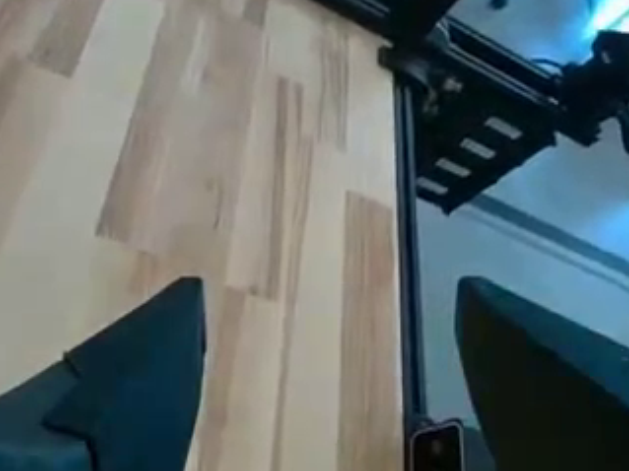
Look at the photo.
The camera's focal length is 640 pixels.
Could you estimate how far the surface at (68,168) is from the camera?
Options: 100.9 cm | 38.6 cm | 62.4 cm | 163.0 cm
38.6 cm
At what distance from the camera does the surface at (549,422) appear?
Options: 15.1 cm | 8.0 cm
8.0 cm
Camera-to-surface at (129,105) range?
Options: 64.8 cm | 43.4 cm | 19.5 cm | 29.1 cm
43.4 cm
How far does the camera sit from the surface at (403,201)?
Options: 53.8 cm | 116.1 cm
53.8 cm
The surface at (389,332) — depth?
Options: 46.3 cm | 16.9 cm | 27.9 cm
46.3 cm
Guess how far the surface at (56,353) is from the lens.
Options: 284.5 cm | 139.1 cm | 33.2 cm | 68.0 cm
33.2 cm
